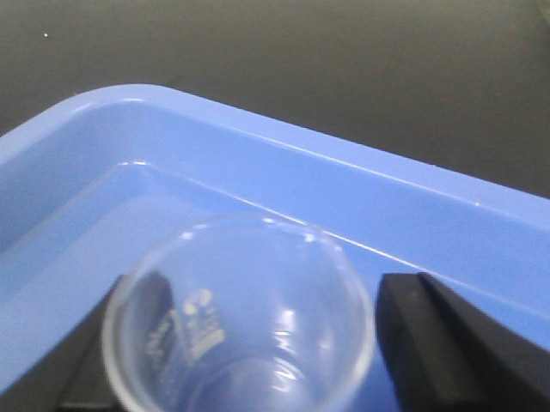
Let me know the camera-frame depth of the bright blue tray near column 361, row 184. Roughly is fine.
17cm
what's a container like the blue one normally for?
holding or carrying items
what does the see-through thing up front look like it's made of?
clear plastic or glass
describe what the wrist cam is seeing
A clear, round-rimmed object sits close to the camera, in front of a blue tray or bin with raised, rounded edges. Blurry dark shapes, probably gripper fingers, flank it at the bottom. The surface behind the blue container is dark and plain.
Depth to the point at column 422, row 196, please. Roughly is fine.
16cm
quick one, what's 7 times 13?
7 times 13 is 91.
